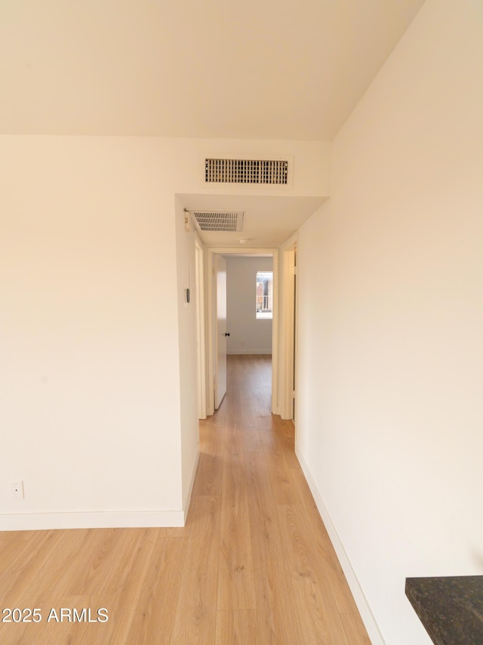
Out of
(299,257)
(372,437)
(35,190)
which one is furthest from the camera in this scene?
(299,257)

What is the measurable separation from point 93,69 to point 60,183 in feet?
2.27

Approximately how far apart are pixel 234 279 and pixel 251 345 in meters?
1.72

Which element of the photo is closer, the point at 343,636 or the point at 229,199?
the point at 343,636

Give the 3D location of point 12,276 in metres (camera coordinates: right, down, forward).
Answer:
(-1.36, -0.28, 1.65)

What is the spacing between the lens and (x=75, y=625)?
1.27m

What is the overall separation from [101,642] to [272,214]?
8.18ft

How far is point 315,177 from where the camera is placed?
5.55ft

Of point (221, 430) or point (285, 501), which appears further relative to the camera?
point (221, 430)

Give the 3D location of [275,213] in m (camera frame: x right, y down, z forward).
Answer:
(0.25, -0.80, 2.03)

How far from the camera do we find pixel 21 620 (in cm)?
129

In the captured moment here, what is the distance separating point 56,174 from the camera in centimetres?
162

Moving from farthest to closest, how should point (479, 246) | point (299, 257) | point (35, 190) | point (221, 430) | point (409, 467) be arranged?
point (221, 430)
point (299, 257)
point (35, 190)
point (409, 467)
point (479, 246)

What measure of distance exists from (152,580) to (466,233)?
2.05 m

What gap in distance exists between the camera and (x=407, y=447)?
3.14ft

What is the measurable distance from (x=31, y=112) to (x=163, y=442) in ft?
6.41

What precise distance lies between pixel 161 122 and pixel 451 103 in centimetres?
133

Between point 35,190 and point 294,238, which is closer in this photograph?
point 35,190

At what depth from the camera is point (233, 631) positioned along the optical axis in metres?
1.24

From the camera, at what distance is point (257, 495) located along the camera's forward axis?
2102mm

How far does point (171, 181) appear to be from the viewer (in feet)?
5.41

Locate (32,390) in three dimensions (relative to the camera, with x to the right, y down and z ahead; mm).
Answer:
(-1286, 421, 1711)

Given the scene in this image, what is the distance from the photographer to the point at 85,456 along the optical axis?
5.78 feet
